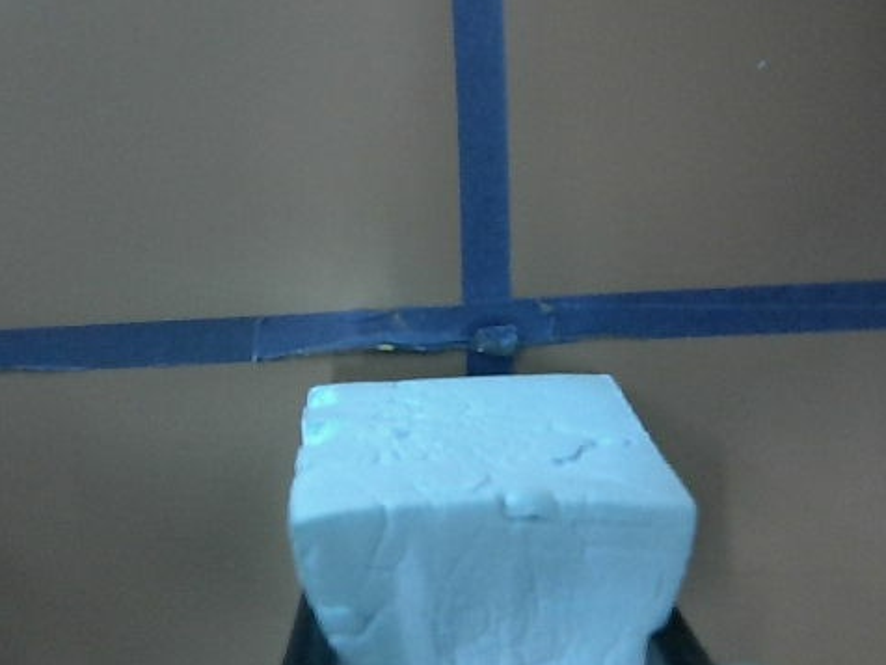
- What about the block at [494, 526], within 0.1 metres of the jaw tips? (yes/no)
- yes
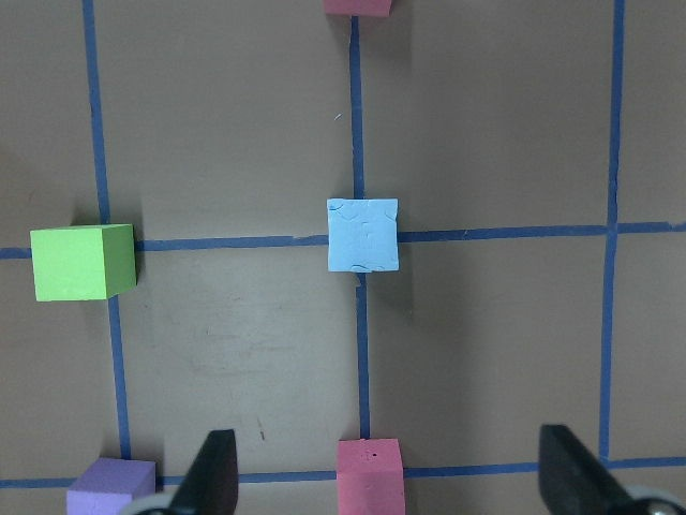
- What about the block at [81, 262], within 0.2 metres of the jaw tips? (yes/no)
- no
